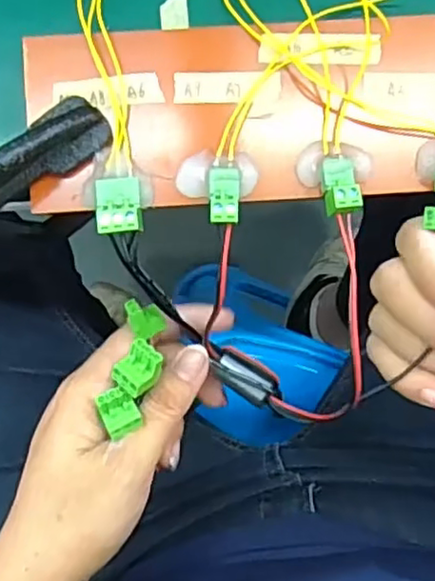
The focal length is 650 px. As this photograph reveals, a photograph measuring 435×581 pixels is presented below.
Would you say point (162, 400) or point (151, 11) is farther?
point (162, 400)

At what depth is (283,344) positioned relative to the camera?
1.945 ft

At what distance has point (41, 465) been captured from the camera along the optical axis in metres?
0.294

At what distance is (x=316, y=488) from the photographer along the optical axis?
15.61 inches

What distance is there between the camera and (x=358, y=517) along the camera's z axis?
369 mm

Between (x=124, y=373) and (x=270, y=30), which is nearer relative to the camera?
(x=270, y=30)

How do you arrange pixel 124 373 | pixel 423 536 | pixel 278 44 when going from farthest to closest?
1. pixel 423 536
2. pixel 124 373
3. pixel 278 44

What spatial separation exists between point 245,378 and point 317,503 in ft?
0.390

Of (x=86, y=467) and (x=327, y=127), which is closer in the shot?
(x=327, y=127)

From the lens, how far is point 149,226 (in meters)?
1.040

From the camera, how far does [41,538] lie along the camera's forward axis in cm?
28.2

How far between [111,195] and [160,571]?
0.215 meters

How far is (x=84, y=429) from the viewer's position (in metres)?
0.294

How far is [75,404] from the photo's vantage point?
299 mm

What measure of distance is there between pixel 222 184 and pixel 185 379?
0.102 m

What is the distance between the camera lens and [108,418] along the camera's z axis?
0.291 metres

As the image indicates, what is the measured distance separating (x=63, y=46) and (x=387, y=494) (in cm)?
30.4

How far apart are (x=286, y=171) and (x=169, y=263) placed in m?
0.814

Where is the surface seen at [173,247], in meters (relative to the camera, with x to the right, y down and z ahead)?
(-0.072, -0.071, 1.061)

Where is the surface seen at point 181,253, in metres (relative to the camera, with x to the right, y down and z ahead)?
(-0.059, -0.061, 1.066)

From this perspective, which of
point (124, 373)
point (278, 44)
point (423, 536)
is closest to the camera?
point (278, 44)

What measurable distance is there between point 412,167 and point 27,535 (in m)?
0.223

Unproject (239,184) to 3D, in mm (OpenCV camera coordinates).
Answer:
(9, -42, 254)
